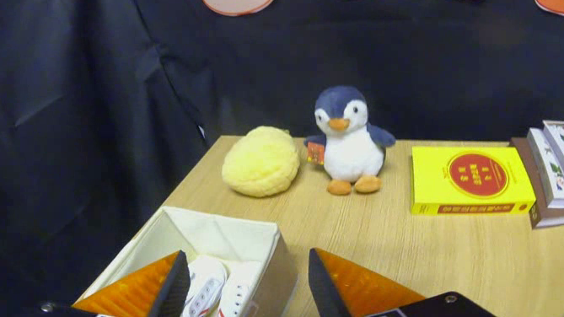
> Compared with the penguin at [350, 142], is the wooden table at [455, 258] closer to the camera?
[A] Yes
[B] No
[A]
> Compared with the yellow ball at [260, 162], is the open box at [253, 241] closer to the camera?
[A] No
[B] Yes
[B]
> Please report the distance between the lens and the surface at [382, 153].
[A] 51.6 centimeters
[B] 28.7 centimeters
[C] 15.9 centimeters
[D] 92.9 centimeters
[A]
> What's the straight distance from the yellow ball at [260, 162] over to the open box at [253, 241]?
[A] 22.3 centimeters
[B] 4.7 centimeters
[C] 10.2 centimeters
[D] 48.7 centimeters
[A]
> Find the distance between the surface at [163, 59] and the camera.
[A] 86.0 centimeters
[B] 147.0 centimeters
[A]
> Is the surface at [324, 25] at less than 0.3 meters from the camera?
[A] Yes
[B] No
[B]
